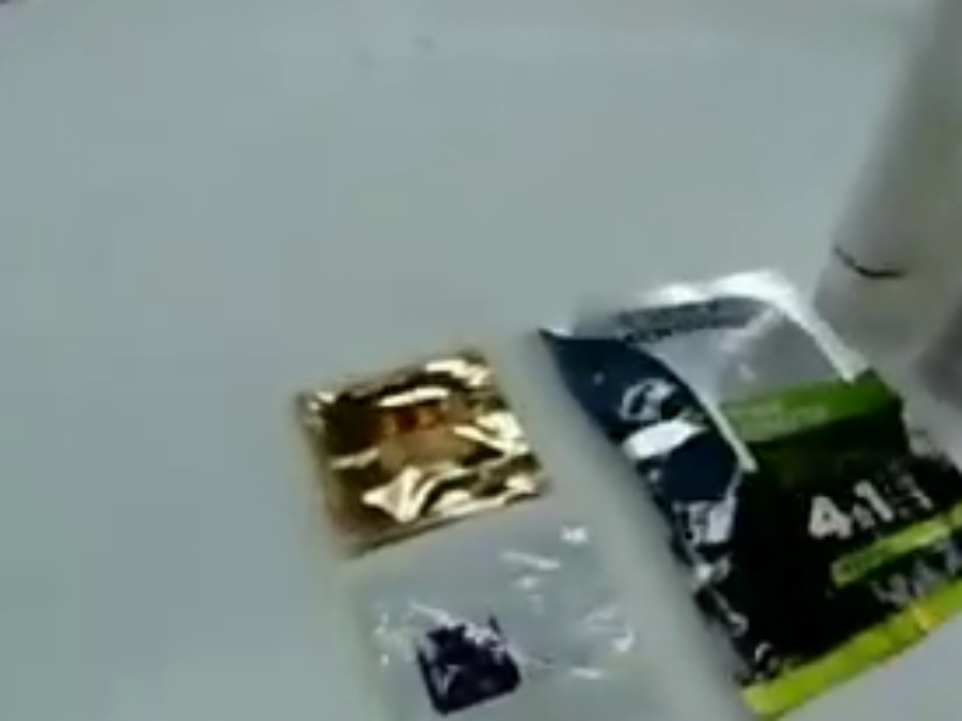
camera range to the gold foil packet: 22.3 cm
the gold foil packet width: 6.3 cm
